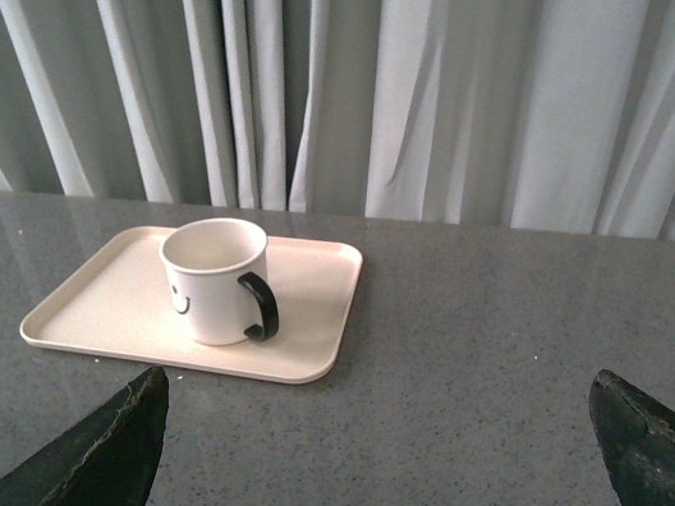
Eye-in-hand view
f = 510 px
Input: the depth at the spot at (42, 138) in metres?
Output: approx. 0.756 meters
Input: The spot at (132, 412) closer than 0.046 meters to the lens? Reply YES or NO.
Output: NO
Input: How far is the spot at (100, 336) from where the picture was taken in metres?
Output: approx. 0.478 meters
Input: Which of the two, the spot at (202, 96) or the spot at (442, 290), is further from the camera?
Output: the spot at (202, 96)
